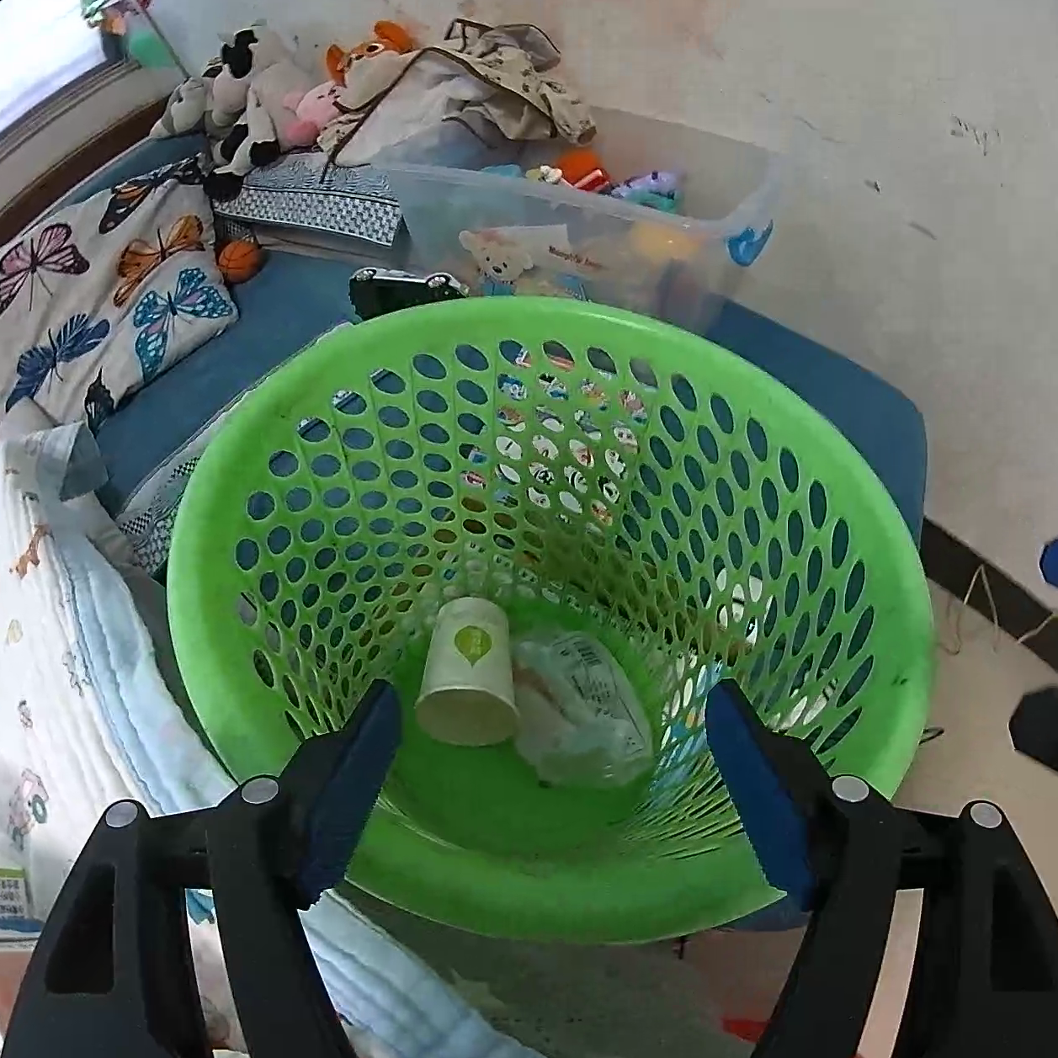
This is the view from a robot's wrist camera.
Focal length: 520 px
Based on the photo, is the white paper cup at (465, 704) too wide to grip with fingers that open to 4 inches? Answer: No
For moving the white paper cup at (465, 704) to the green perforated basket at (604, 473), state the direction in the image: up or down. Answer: Up
